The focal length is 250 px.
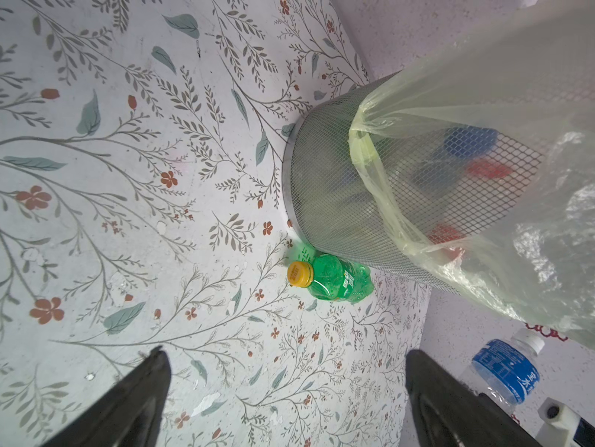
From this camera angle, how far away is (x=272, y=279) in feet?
1.056

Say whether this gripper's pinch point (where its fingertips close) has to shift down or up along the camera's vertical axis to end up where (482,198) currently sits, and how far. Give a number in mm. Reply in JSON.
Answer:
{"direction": "up", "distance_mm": 64}

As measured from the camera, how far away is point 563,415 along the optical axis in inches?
14.07

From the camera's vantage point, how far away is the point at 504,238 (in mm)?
147

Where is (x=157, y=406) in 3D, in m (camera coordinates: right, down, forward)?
(-0.047, 0.057, 0.083)

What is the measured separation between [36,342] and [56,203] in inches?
3.73

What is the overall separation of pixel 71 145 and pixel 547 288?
325mm

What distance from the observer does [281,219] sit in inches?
12.84

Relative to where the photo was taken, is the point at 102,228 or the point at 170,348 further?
the point at 170,348

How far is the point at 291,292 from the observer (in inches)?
13.65

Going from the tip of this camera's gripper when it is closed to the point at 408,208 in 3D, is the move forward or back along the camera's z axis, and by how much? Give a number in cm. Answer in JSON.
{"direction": "forward", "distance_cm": 10.3}

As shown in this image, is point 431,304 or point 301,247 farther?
point 431,304

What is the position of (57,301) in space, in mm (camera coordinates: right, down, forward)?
(-178, 54, 182)

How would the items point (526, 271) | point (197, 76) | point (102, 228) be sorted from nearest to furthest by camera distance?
point (526, 271)
point (102, 228)
point (197, 76)

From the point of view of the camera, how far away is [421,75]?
0.177 metres

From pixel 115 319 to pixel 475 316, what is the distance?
0.893m

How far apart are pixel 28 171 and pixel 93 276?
8.1cm

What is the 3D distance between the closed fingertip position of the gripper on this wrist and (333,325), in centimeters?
34.8

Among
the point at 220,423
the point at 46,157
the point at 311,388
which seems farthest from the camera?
the point at 311,388

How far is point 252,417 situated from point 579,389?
2.526 ft

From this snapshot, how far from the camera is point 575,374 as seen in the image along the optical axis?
0.600m

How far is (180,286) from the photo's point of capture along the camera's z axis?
0.243 m

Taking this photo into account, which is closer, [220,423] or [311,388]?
[220,423]

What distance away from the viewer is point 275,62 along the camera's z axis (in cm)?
29.8

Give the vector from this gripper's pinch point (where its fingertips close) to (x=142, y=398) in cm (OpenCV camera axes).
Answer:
(-4.4, -0.2, -2.2)

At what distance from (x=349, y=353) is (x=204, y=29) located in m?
0.491

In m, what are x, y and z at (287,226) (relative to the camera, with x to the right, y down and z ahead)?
(-0.014, 0.004, 0.335)
